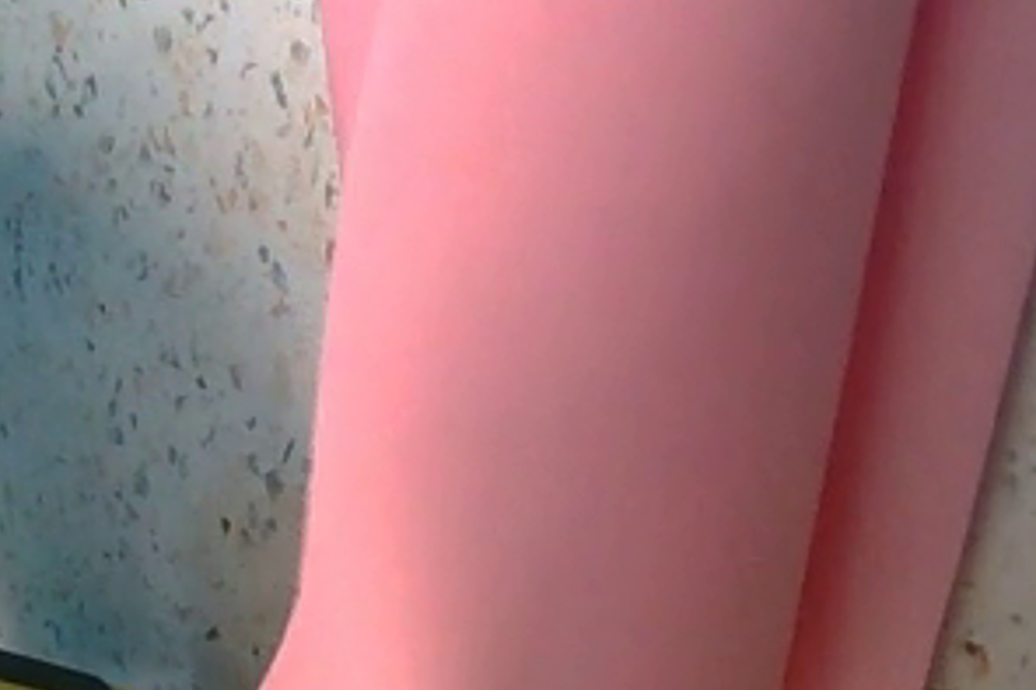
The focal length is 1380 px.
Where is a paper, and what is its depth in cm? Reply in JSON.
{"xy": [617, 57], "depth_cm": 7.7}
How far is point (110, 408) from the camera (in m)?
0.16
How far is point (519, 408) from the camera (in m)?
0.08
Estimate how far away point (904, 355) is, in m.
0.08
